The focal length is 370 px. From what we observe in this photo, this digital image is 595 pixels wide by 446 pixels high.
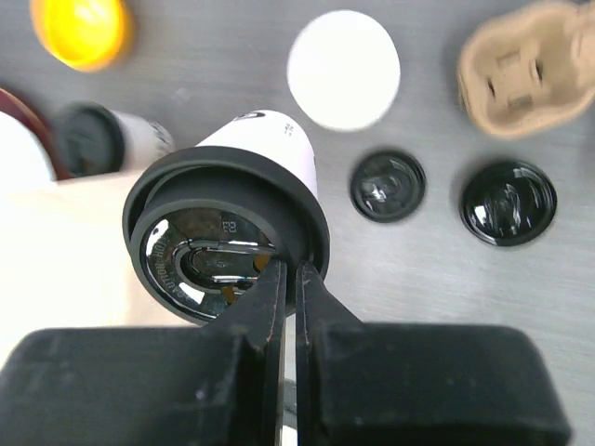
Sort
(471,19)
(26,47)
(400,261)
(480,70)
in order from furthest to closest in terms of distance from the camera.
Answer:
(26,47)
(400,261)
(471,19)
(480,70)

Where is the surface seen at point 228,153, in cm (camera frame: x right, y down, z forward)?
(-2.5, -2.4, 13.0)

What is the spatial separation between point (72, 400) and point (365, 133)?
1.395 ft

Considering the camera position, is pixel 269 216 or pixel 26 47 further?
pixel 26 47

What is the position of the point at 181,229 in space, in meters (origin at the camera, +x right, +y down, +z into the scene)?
(-0.044, 0.002, 0.136)

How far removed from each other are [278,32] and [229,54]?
0.220ft

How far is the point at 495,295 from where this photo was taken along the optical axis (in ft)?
1.41

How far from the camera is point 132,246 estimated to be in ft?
0.46

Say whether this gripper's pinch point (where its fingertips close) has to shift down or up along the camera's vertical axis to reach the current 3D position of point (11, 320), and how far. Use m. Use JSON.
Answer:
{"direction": "down", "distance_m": 0.062}

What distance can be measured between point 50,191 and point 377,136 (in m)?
0.33

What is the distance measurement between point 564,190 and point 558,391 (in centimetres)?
24.3

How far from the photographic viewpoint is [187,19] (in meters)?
0.45

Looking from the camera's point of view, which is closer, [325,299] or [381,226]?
[325,299]

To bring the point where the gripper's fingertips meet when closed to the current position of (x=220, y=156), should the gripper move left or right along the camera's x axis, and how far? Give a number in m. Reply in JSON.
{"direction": "left", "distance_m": 0.025}

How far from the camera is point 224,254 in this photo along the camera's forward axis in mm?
144

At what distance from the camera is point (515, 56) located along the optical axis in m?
0.36

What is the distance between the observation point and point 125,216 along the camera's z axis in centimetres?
14.6

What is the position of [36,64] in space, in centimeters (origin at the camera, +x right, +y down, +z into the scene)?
(-37.6, -22.7, 51.7)

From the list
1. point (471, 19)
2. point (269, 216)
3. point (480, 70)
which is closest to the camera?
point (269, 216)

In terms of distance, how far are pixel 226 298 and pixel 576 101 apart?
35.4 cm

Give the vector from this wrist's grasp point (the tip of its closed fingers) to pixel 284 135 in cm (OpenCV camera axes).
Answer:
(-0.5, -6.4, 4.1)

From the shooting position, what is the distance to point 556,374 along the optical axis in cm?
43.0

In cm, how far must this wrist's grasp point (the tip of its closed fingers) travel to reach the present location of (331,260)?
32.5

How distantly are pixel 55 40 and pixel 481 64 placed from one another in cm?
49.2

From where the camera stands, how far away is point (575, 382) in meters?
0.43

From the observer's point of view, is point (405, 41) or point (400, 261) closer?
point (405, 41)

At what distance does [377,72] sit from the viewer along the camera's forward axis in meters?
0.29
